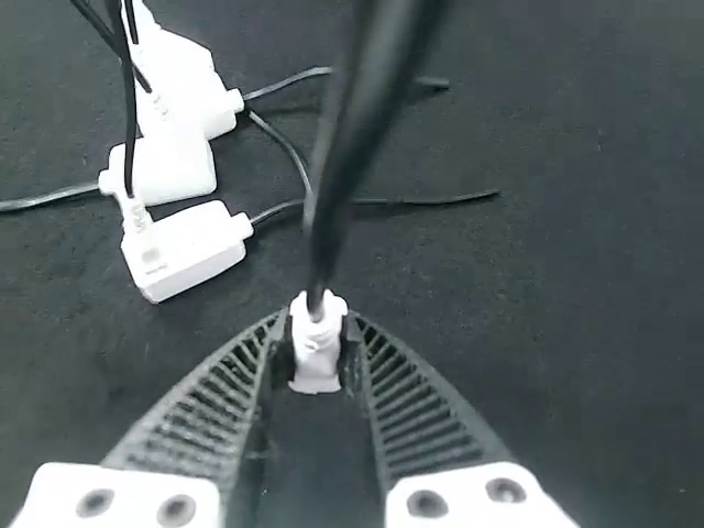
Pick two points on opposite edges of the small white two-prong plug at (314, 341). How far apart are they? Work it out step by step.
True size: about 1.2 cm
Edges: (292, 341), (339, 342)
Size in pixels = sqrt((339 - 292)^2 + (342 - 341)^2) = 47 px
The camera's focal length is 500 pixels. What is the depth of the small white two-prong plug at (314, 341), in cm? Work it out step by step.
Distance from the camera = focal length * true size / size in pixels = 500 * 1.2 / 47 = 12.8 cm
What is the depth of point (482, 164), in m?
0.27
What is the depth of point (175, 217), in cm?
22.9
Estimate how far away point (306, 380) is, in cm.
12.8
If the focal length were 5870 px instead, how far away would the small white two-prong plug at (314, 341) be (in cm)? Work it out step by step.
Distance from the camera = focal length * true size / size in pixels = 5870 * 1.2 / 47 = 149.9 cm
